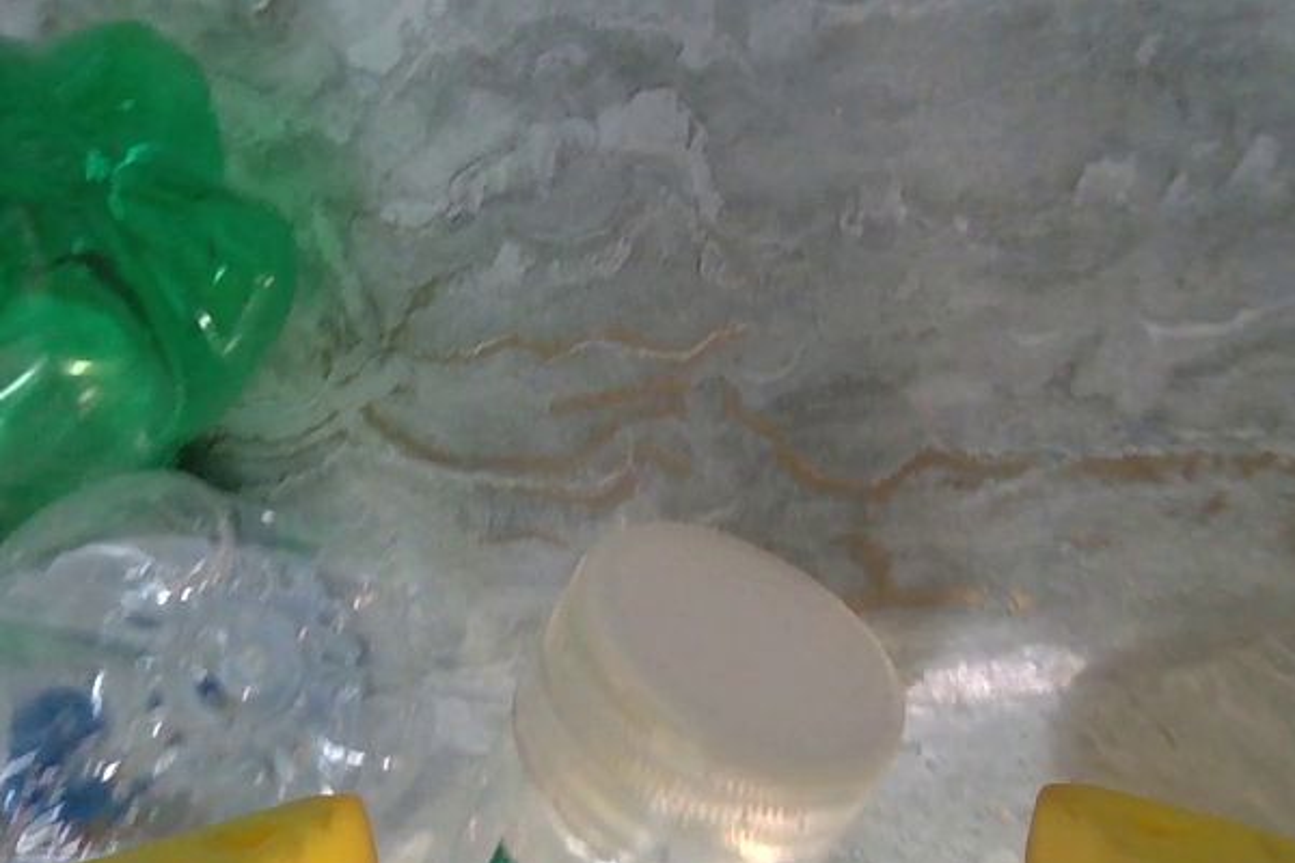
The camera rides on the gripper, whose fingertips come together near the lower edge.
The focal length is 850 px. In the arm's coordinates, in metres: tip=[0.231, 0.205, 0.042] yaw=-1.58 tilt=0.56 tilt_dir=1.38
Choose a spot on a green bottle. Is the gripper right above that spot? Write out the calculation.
Green bottle: pixel (145, 277)
Where the gripper would land: (703, 833)
Offset right in the image ~ -0.071 m
Offset up in the image ~ 0.059 m
Image right, in the arm's axes = (cos(yaw), sin(yaw)) = (cos(-1.58), sin(-1.58)) = (-0.009, -1.000)
Image up, in the arm's axes = (-sin(yaw), cos(yaw)) = (1.000, -0.009)
Move = offset right * image right + offset up * image up = -0.071 * (-0.009, -1.000) + 0.059 * (1.000, -0.009) = (0.060, 0.070) m
New position = tip + move = (0.231, 0.205) + (0.060, 0.070) = (0.291, 0.275) m
Distance to move = sqrt(0.060**2 + 0.070**2) = 0.092 m
Lined up (within 0.02 m)? 0.092 >= 0.02, so no
